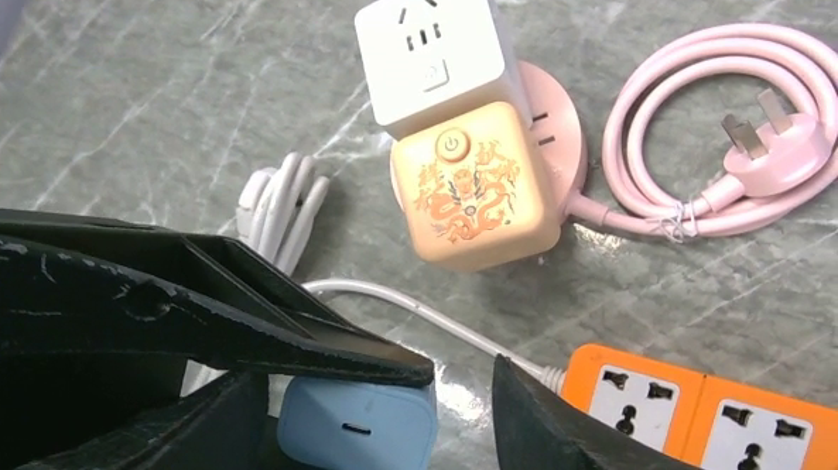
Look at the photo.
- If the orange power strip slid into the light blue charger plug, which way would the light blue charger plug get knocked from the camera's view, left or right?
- Left.
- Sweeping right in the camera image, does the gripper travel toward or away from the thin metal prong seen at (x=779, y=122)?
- Toward.
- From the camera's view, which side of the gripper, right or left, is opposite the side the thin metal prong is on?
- Left.
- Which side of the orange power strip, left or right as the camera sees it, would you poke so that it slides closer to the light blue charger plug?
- Right.
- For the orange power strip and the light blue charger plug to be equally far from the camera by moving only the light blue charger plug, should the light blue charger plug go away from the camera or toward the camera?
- Away from the camera.
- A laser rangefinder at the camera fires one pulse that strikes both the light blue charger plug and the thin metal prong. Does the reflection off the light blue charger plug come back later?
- No.
